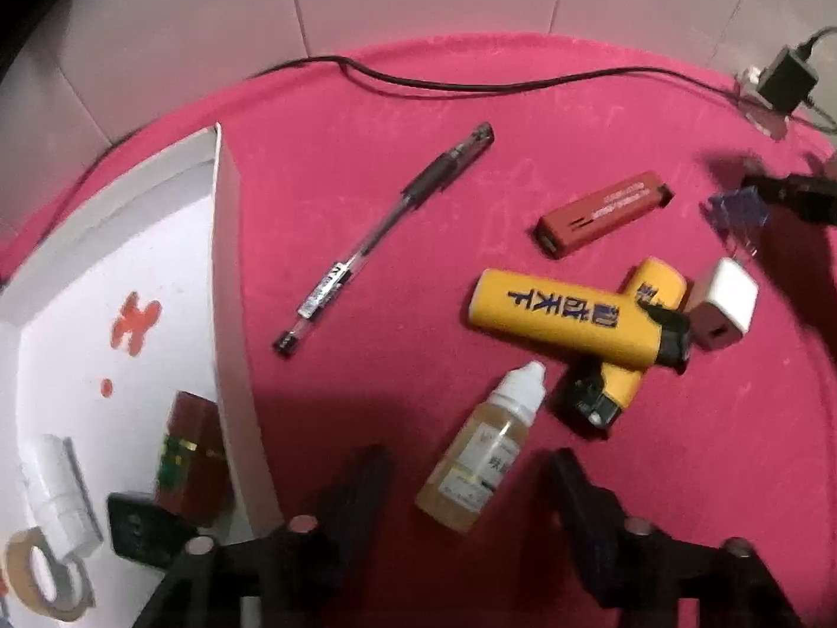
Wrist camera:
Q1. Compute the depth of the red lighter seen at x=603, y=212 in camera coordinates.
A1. The camera is 5.5 inches from the red lighter seen at x=603, y=212.

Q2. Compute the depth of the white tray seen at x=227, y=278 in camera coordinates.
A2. The camera is 4.4 inches from the white tray seen at x=227, y=278.

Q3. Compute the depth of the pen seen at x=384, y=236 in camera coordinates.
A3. The camera is 5.6 inches from the pen seen at x=384, y=236.

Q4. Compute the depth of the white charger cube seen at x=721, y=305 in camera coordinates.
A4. The camera is 4.6 inches from the white charger cube seen at x=721, y=305.

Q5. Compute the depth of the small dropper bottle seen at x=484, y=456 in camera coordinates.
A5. The camera is 4.2 inches from the small dropper bottle seen at x=484, y=456.

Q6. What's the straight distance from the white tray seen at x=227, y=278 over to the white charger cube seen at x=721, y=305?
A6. I get 7.5 inches.

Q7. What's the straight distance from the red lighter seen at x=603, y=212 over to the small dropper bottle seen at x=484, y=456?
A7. Around 4.4 inches, point to point.

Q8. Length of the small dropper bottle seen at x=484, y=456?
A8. 2.4 inches.

